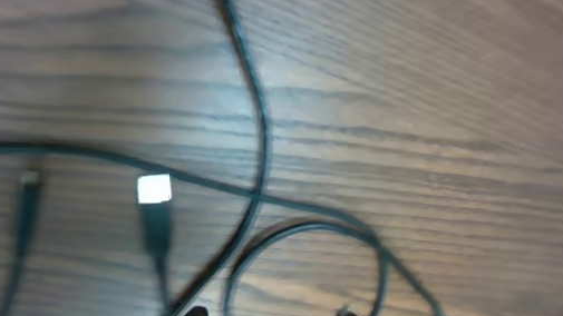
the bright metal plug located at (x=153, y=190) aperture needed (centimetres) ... 1.6
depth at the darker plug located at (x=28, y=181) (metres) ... 0.167
